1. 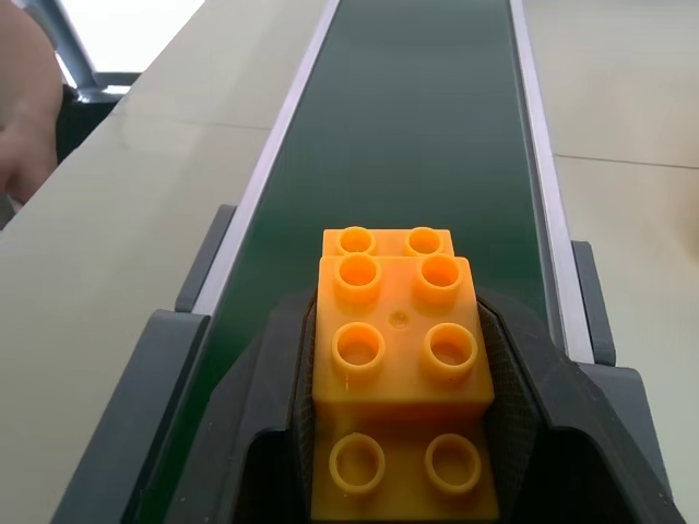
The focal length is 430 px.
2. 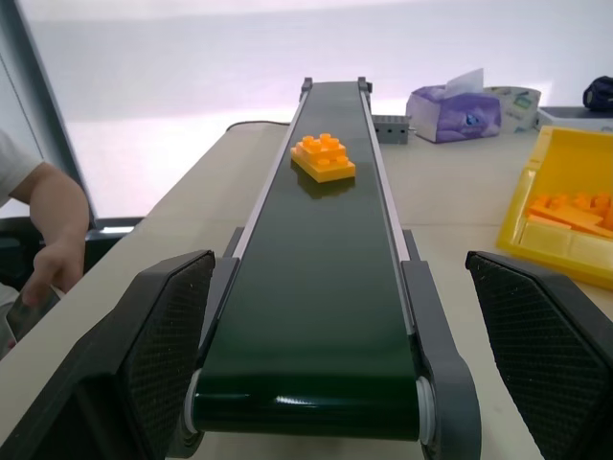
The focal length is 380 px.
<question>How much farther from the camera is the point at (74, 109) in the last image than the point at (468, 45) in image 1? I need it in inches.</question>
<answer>29.9 in</answer>
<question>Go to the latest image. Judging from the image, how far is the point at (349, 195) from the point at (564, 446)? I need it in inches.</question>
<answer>8.3 in</answer>
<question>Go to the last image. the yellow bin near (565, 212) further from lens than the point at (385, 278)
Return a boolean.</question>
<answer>True</answer>
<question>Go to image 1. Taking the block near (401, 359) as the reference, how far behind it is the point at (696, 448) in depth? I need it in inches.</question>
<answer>2.6 in</answer>
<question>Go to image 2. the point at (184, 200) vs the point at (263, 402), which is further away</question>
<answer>The point at (184, 200)</answer>
